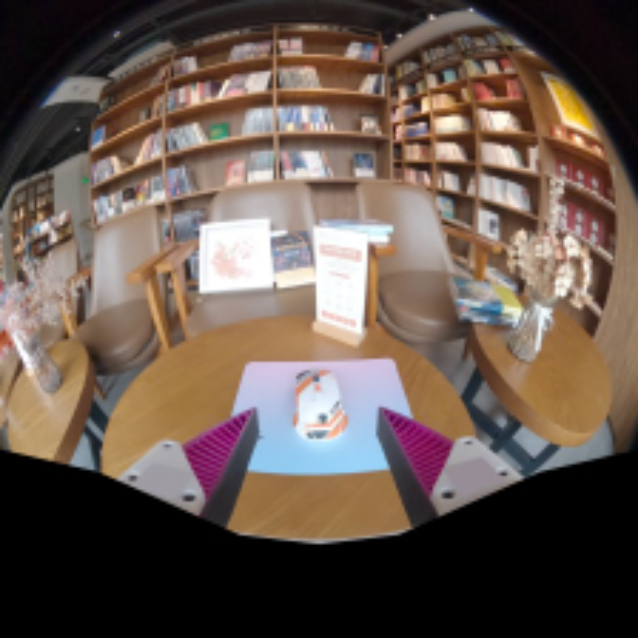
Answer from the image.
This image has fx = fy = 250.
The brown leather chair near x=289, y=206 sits 96.7 cm from the camera.
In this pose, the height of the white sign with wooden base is 19.7 cm.
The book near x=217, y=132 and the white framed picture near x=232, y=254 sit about 135.6 cm from each other.
